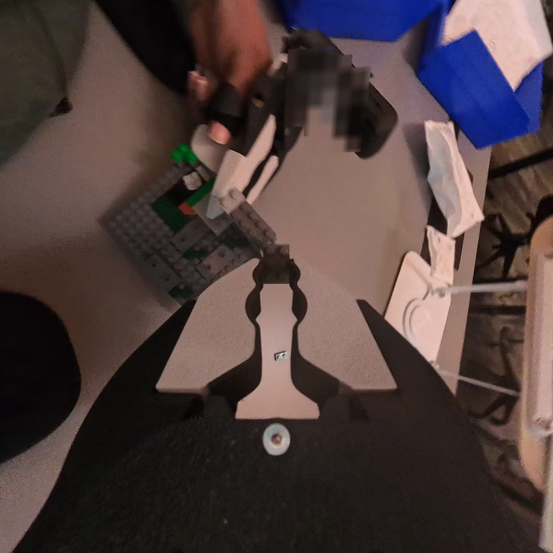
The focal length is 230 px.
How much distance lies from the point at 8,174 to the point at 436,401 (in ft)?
1.023

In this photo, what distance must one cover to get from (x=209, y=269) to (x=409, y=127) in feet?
1.629

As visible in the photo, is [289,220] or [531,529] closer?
[289,220]

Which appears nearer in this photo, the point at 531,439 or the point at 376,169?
the point at 531,439

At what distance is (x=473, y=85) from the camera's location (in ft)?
1.490

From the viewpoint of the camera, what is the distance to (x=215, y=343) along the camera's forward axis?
0.076 metres

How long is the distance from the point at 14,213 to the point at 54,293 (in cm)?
7.1

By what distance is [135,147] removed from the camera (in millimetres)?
233

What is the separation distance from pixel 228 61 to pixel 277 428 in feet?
0.800

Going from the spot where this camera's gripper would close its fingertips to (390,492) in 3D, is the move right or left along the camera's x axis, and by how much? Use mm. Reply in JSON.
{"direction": "right", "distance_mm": 21}

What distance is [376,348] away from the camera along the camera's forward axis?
2.93 inches

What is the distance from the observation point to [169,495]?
0.042 meters

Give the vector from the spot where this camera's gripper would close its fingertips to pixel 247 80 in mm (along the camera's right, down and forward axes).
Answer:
(-23, -141, 33)

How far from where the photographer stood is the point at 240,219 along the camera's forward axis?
0.159m

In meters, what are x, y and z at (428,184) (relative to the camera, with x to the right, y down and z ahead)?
(0.309, -0.188, 0.473)

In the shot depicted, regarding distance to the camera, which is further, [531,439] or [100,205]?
[531,439]

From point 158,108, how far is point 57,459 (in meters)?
0.338

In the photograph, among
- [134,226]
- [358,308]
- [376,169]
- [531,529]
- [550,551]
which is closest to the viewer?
[358,308]

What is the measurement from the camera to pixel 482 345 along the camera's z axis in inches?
78.02

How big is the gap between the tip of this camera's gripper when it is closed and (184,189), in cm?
11.7

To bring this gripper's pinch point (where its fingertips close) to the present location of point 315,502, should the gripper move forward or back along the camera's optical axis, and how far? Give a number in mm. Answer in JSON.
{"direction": "back", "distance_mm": 103}

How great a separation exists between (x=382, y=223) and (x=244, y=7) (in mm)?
326

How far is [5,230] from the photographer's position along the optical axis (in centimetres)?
18.6

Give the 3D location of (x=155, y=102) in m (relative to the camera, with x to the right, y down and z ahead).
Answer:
(-0.127, -0.183, 0.244)

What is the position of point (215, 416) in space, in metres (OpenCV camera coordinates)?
(-0.015, 0.034, 0.056)

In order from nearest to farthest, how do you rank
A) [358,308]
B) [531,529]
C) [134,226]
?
[358,308], [134,226], [531,529]

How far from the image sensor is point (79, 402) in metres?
0.201
